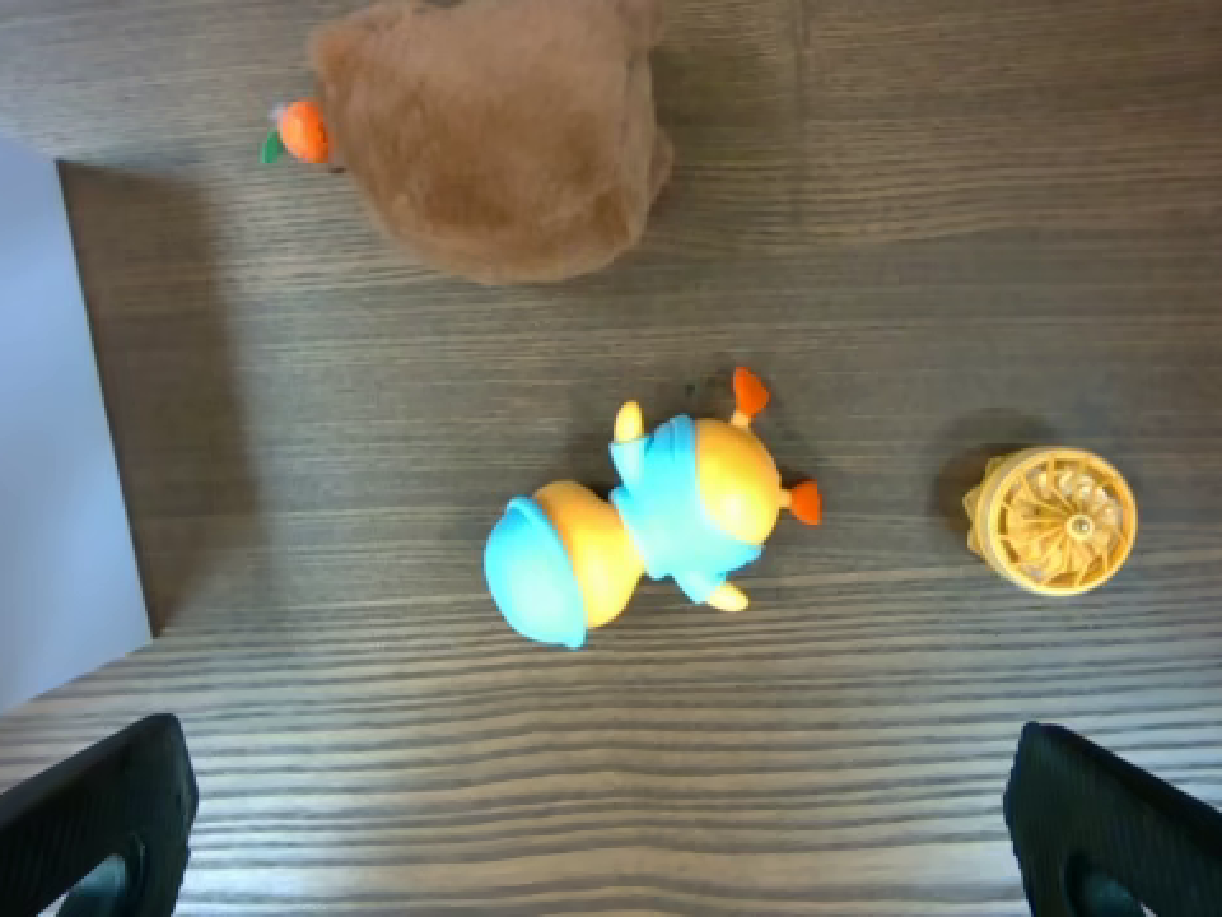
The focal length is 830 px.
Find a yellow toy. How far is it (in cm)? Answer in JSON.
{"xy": [1052, 513], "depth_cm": 27.6}
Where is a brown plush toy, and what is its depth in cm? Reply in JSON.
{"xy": [497, 141], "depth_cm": 21.8}
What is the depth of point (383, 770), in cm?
31.7
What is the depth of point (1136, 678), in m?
0.303
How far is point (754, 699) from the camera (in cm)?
30.9
